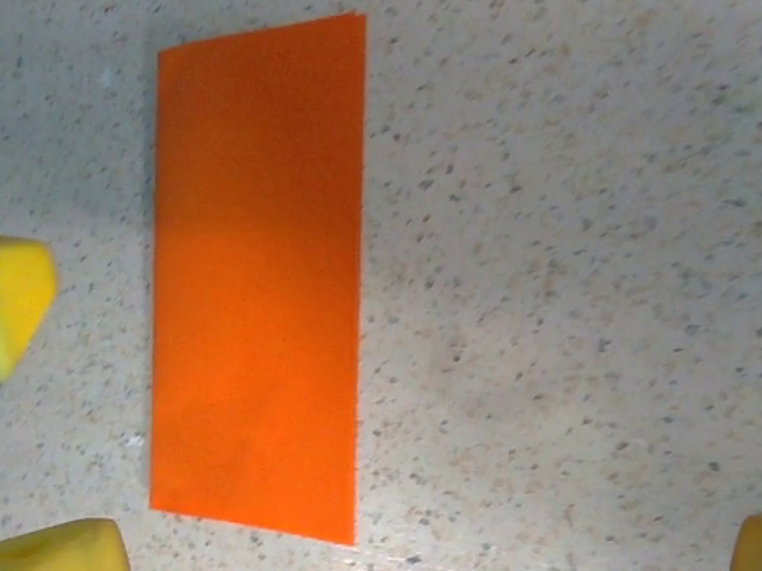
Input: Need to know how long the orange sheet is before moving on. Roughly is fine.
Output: 195 mm
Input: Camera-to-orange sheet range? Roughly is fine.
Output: 242 mm
